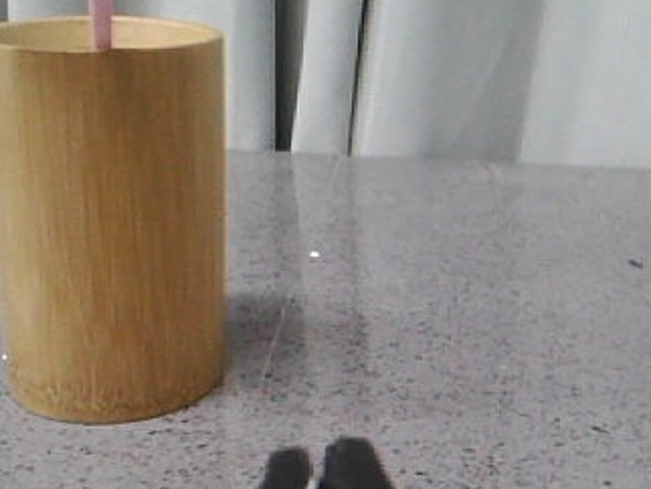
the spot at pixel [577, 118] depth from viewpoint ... 70.7 cm.
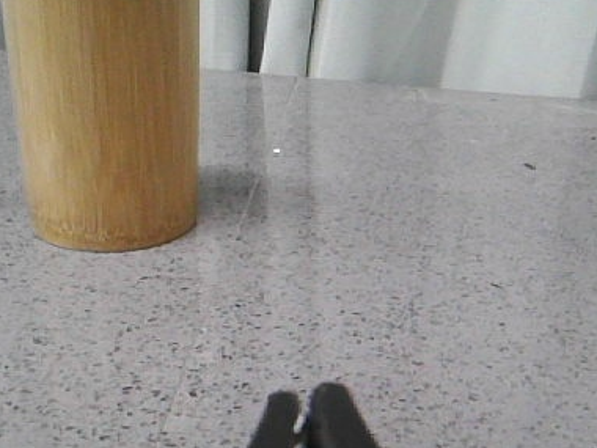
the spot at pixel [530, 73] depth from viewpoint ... 67.7 cm.
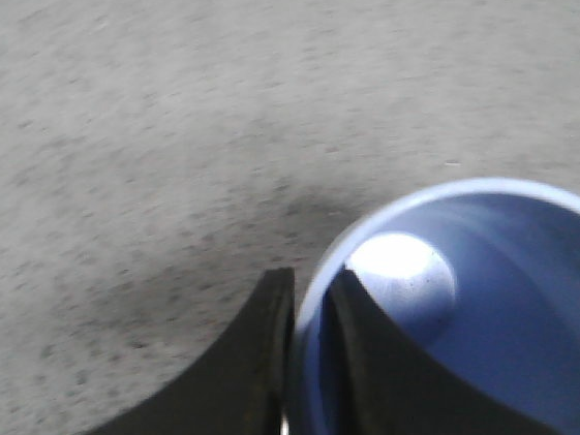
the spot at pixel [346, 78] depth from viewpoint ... 26.0 cm.
